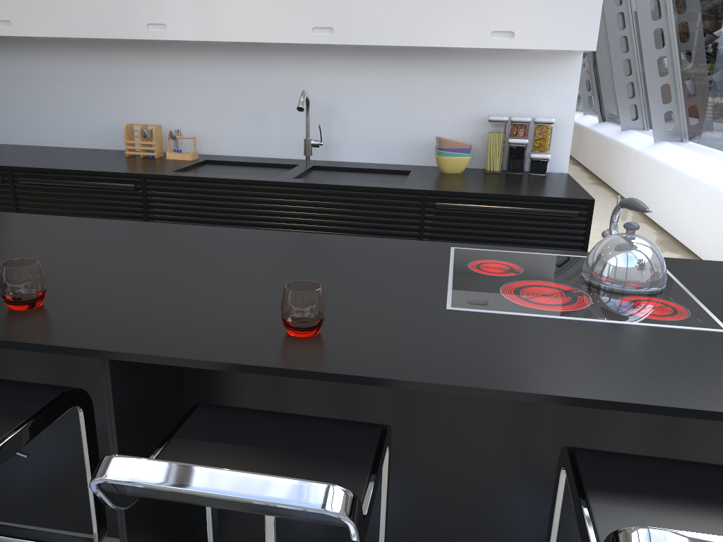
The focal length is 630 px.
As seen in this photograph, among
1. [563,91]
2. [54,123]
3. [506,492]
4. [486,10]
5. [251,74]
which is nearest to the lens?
[506,492]

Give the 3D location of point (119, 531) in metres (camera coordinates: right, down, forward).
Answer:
(-0.53, 0.57, 1.37)

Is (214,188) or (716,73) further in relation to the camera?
(716,73)

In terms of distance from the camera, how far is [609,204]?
7.22m

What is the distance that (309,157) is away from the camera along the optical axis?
3658 mm

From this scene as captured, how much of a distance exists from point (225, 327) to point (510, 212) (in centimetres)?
196

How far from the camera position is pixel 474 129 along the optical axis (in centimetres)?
367

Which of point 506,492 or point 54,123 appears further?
point 54,123

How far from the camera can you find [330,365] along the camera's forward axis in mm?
1200

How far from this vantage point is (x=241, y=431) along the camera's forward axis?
118 centimetres

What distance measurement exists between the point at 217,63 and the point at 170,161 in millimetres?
692

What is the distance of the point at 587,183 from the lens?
861 cm

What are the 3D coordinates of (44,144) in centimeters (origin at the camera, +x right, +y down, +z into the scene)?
(-209, -83, 412)

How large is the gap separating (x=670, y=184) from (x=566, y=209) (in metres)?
3.47

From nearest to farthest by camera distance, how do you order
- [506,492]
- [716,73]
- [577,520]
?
[577,520] → [506,492] → [716,73]

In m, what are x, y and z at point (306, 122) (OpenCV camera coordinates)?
(-0.32, -0.85, 3.60)

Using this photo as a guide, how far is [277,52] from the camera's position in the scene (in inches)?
146

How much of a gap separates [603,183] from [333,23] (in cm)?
639

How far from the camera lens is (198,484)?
87 cm

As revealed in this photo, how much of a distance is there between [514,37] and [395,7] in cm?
62

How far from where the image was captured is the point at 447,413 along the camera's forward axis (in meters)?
1.52

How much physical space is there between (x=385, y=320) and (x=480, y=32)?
228 centimetres

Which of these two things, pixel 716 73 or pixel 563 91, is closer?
pixel 563 91
